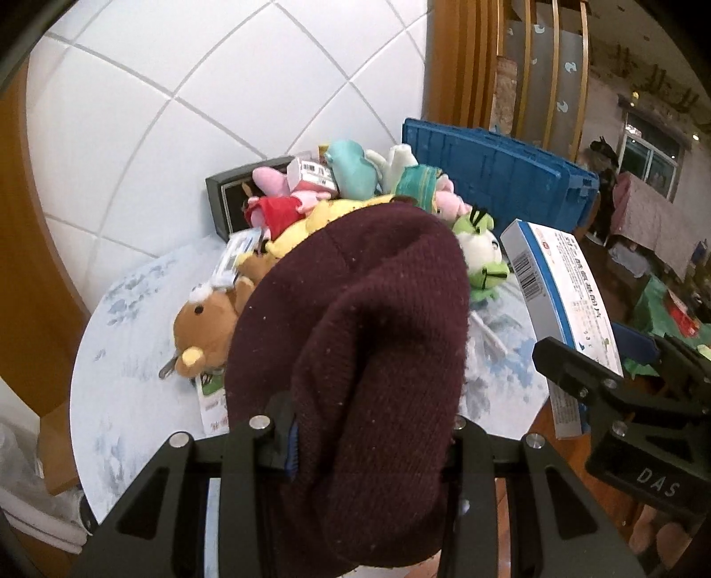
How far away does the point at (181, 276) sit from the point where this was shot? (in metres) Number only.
0.564
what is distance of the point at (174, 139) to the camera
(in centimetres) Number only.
50.8
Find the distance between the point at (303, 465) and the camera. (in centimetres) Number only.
7.1
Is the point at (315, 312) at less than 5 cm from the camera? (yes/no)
no
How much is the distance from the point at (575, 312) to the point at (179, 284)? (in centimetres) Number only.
68.0
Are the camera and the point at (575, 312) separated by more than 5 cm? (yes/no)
yes
